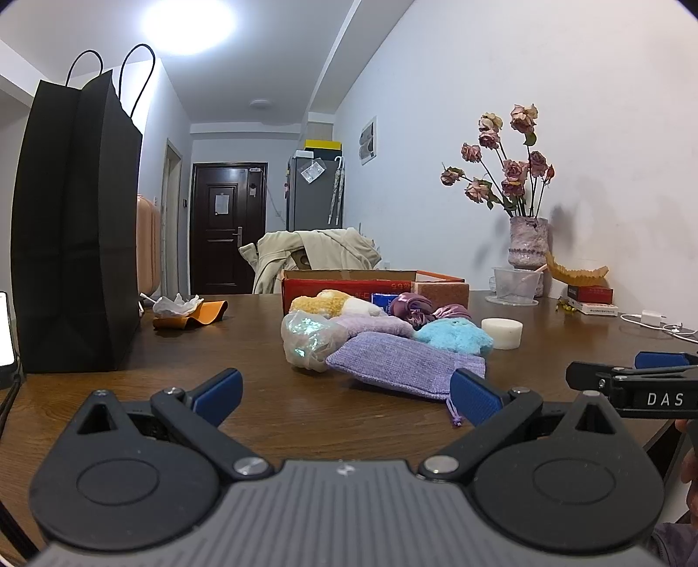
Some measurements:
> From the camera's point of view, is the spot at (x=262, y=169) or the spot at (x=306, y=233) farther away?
the spot at (x=262, y=169)
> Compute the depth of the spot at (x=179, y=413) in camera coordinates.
About 3.1 inches from the camera.
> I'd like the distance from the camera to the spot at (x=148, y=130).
I'd estimate 92.5 inches.
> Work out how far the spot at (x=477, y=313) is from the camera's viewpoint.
The depth is 24.6 inches.
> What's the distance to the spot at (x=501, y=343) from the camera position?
Depth: 15.5 inches.
